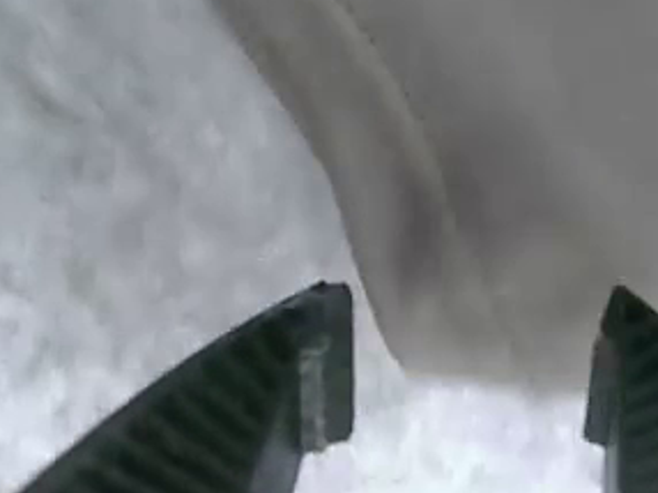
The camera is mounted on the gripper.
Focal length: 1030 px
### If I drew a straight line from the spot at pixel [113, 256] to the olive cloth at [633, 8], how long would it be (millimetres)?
94 mm

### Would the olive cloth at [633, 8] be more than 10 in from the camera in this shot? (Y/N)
N

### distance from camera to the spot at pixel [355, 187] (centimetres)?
16.0 cm

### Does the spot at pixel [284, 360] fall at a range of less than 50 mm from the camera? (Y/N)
N

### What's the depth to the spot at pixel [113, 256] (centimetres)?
17.7 cm

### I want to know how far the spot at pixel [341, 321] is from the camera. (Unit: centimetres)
12.9 cm

